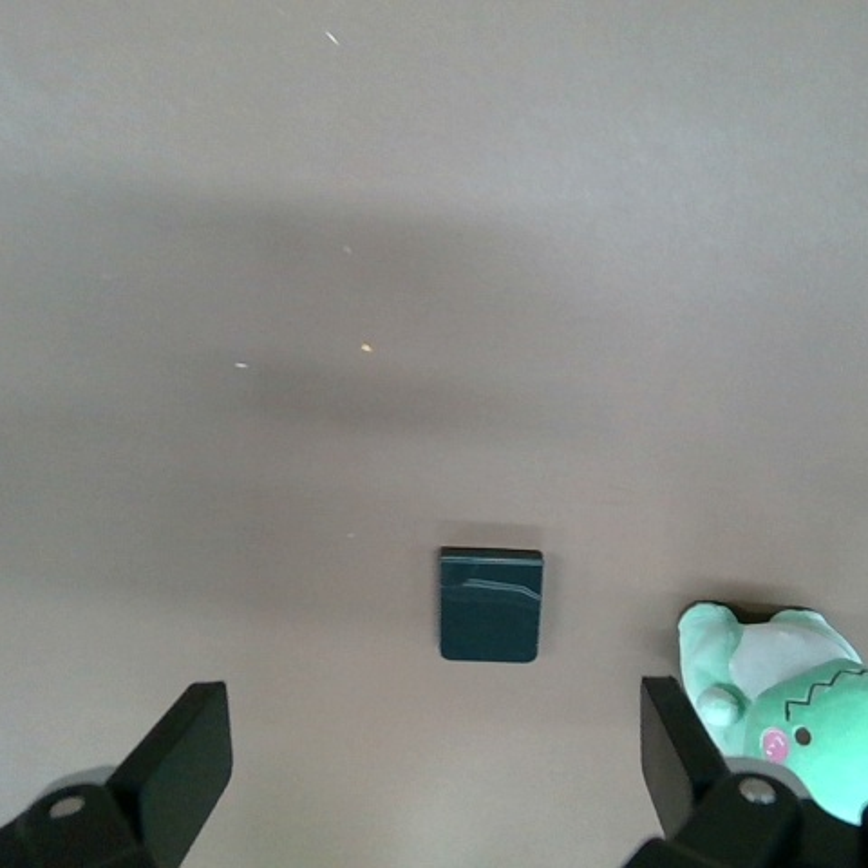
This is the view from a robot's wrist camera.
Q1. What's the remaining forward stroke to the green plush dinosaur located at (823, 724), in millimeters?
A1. 170 mm ahead.

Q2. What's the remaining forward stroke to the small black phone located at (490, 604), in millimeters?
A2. 317 mm ahead.

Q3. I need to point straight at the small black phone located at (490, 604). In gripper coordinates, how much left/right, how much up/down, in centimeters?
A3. You'd move 2.0 cm to the right and 9.5 cm down.

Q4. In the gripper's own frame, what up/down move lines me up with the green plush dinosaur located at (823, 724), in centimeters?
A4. It's 10.4 cm down in the gripper's frame.

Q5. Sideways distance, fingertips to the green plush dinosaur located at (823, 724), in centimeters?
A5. My estimate is 18.3 cm to the right.

